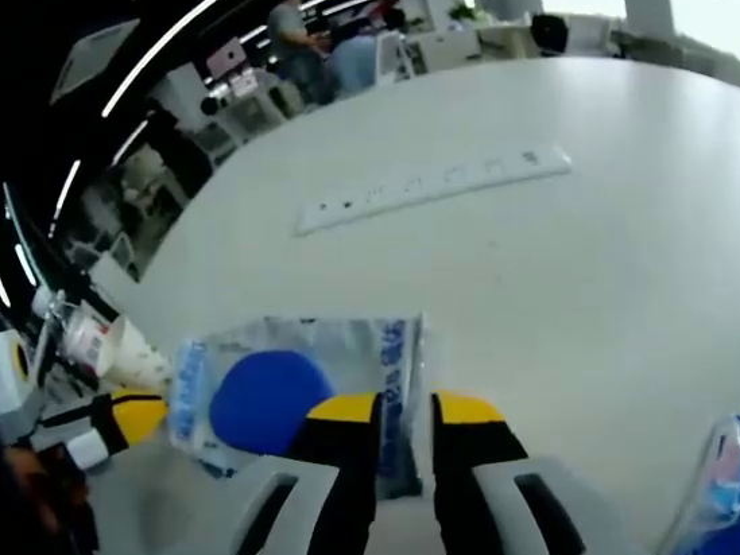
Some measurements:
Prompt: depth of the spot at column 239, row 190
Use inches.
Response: 19.4 inches

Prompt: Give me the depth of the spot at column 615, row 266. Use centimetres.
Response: 14.0 centimetres

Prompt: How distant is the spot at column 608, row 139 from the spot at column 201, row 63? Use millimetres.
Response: 5305 millimetres

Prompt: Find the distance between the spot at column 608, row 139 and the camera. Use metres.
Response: 0.215 metres

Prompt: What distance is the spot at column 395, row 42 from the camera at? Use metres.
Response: 1.563 metres

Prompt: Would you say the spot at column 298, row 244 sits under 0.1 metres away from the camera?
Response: no

